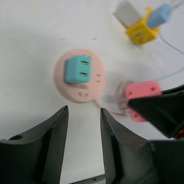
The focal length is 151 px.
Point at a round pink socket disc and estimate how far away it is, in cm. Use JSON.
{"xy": [87, 91], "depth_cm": 28.9}
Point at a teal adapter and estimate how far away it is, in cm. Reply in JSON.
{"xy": [77, 69], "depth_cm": 22.3}
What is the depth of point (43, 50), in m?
0.27
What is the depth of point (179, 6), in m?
0.59
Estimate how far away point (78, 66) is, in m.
0.22
